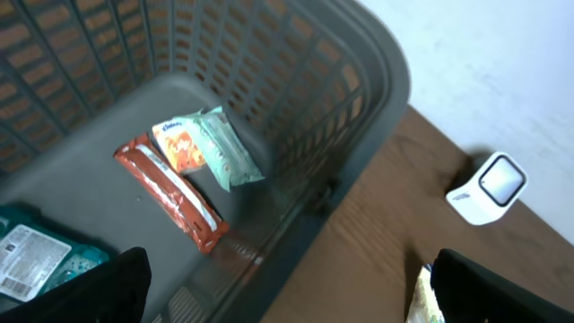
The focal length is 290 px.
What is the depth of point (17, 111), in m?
0.279
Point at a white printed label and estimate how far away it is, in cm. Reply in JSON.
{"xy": [27, 251], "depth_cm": 28.3}
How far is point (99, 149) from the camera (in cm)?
37.6
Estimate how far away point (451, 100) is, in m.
0.572
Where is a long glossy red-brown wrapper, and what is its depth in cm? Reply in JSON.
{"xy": [170, 193], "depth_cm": 36.9}
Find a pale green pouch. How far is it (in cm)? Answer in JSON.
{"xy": [211, 144], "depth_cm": 39.1}
